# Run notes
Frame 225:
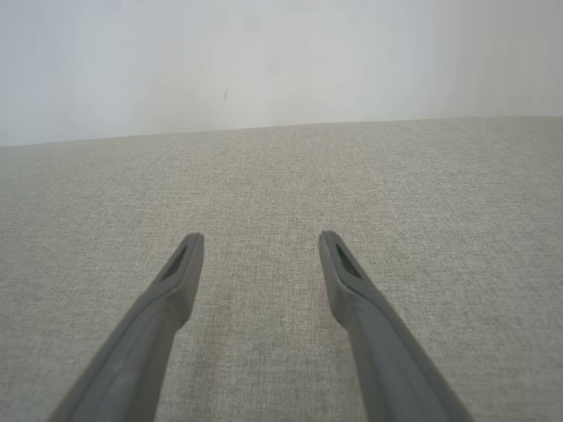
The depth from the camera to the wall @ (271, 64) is 460 mm.
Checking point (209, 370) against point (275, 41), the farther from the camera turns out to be point (275, 41).
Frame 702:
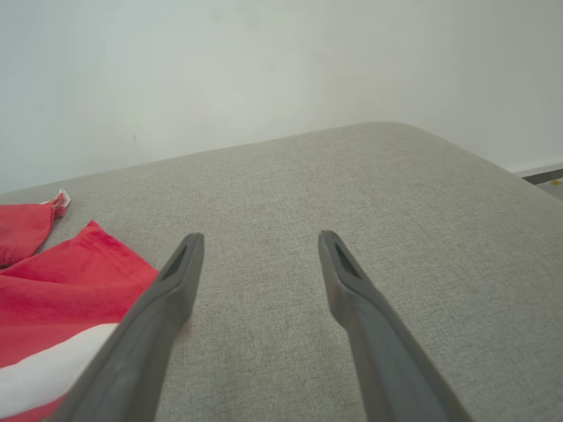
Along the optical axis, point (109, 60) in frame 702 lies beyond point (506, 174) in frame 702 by 196 mm.
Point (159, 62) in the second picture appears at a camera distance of 527 mm.
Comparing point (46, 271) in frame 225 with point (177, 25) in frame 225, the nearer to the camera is point (46, 271) in frame 225.
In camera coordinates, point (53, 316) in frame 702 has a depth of 182 mm.
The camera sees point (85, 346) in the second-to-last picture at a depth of 121 mm.
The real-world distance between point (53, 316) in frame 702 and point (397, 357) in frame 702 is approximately 221 mm.
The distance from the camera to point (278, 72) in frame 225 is 465 mm.
